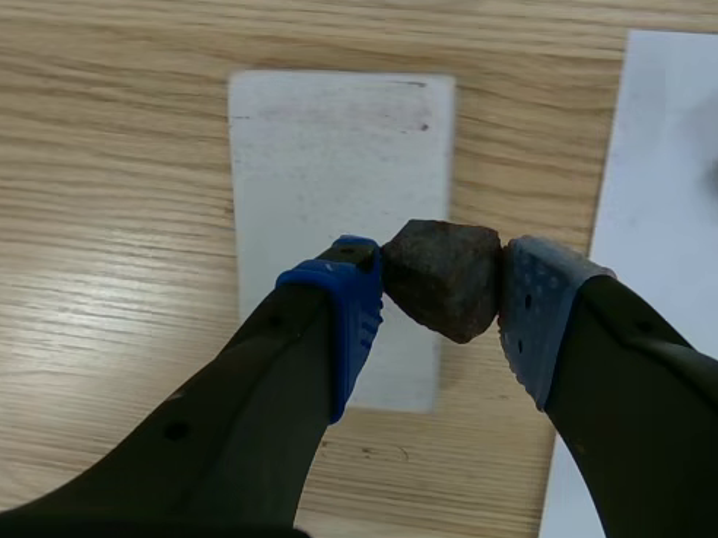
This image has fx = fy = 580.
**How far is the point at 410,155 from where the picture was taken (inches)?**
6.1 in.

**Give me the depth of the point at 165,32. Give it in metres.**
0.171 m.

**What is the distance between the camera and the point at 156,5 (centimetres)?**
16.9 cm.

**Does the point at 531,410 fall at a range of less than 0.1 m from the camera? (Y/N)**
N.

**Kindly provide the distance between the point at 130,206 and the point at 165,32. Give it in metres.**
0.056 m.

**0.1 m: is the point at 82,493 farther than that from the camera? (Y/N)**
N.

